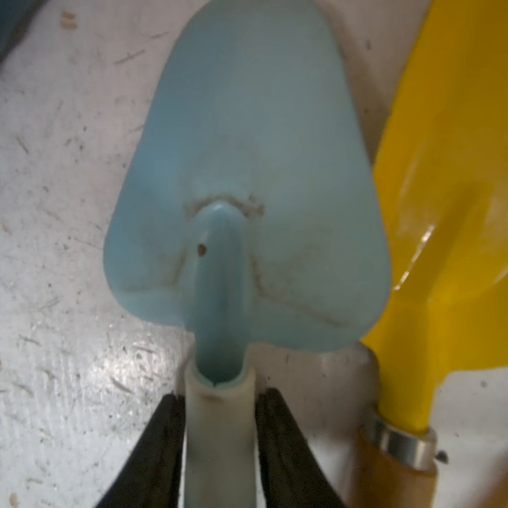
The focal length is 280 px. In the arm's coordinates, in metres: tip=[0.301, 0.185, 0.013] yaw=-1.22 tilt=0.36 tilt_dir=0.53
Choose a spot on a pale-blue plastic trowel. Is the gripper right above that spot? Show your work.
Pale-blue plastic trowel: at (263, 205)
Spot straight below the gripper: (216, 410)
Error right in the image ≈ 0.012 m
Error up in the image ≈ 0.063 m
Image right, in the arm's axes = (cos(yaw), sin(yaw)) = (cos(-1.22), sin(-1.22)) = (0.344, -0.939)
Image up, in the arm's axes = (-sin(yaw), cos(yaw)) = (0.939, 0.344)
Move = error right × image right + error up × image up = 0.012 × (0.344, -0.939) + 0.063 × (0.939, 0.344) = (0.063, 0.010) m
New position = tip + move = (0.301, 0.185) + (0.063, 0.010) = (0.364, 0.195) m
Length of the move = √(0.063² + 0.010²) = 0.064 m
Lined up (within 0.02 m)? 0.064 ≥ 0.02, so no
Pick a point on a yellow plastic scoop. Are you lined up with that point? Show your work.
Yellow plastic scoop: at (495, 163)
Spot straight below the gripper: (216, 410)
Error right in the image ≈ 0.070 m
Error up in the image ≈ 0.072 m
Image right, in the arm's axes = (cos(yaw), sin(yaw)) = (cos(-1.22), sin(-1.22)) = (0.344, -0.939)
Image up, in the arm's axes = (-sin(yaw), cos(yaw)) = (0.939, 0.344)
Move = error right × image right + error up × image up = 0.070 × (0.344, -0.939) + 0.072 × (0.939, 0.344) = (0.092, -0.041) m
New position = tip + move = (0.301, 0.185) + (0.092, -0.041) = (0.393, 0.144) m
Length of the move = √(0.092² + (-0.041)²) = 0.101 m
Lined up (within 0.02 m)? 0.101 ≥ 0.02, so no
